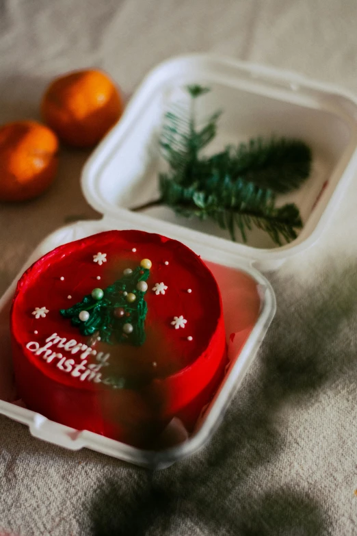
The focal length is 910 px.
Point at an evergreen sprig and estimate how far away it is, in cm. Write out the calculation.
Pixel: (229, 175)
Edges: (161, 139), (301, 222)
Span in the image = √((301 - 161)² + (222 - 139)²) = 163 px
Real span ≈ 10.9 cm
Depth = focal length × real span / span in the image = 910 × 10.9 / 163 = 60.9 cm
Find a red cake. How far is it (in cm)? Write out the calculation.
Pixel: (117, 335)
Edges: (13, 333), (224, 337)
Span in the image = √((224 - 13)² + (337 - 333)²) = 211 px
Real span ≈ 11.1 cm
Depth = focal length × real span / span in the image = 910 × 11.1 / 211 = 47.9 cm
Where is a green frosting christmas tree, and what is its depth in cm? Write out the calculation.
Pixel: (115, 309)
Edges: (81, 333), (150, 267)
Span in the image = √((150 - 81)² + (333 - 267)²) = 95 px
Real span ≈ 5.1 cm
Depth = focal length × real span / span in the image = 910 × 5.1 / 95 = 48.9 cm
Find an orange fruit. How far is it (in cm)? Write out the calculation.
Pixel: (82, 107)
Edges: (46, 122), (117, 90)
Span in the image = √((117 - 46)² + (122 - 90)²) = 78 px
Real span ≈ 5.4 cm
Depth = focal length × real span / span in the image = 910 × 5.4 / 78 = 63.0 cm
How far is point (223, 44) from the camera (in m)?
0.745
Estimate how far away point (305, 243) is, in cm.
53.7
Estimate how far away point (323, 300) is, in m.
0.519
